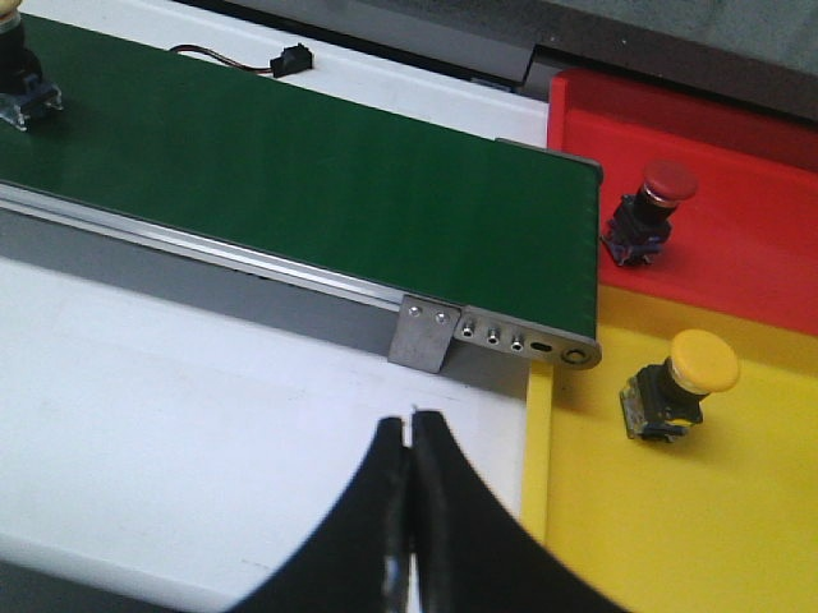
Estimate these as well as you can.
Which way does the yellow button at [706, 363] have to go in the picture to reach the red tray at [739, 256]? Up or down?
Up.
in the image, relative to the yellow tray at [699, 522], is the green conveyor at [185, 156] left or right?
Left.
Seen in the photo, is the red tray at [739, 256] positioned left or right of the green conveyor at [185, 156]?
Right.
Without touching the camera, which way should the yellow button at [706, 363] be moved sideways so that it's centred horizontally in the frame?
Left.
